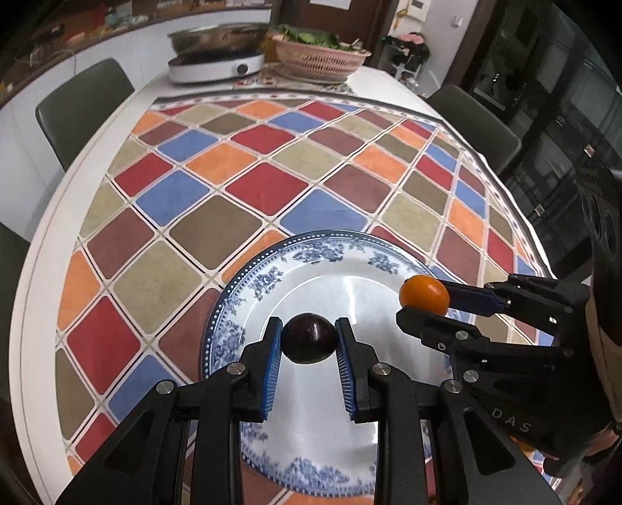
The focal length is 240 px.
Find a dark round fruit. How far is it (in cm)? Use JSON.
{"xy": [308, 337], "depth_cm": 10.4}
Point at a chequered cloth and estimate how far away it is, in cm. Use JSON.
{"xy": [233, 163], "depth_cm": 26.1}
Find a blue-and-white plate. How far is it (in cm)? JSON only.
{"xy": [257, 272], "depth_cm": 18.3}
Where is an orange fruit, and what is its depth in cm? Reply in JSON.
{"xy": [424, 295], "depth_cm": 12.9}
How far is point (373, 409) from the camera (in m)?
0.06
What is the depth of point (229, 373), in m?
0.07
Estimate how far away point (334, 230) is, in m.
0.21
